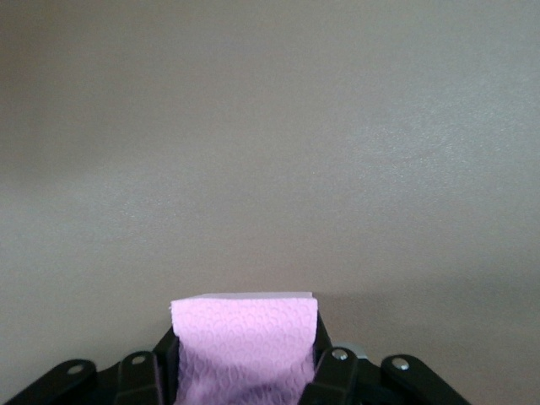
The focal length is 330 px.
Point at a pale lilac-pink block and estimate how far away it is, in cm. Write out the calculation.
Position in the image: (246, 349)
Edge pixels: (180, 348), (311, 348)
Size in pixels = 311 - 180 = 131 px
Real size ≈ 5.0 cm
Distance from the camera = focal length * real size / size in pixels = 330 * 5.0 / 131 = 12.6 cm
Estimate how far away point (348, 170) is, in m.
0.20
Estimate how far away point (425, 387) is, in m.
0.09
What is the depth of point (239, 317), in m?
0.13
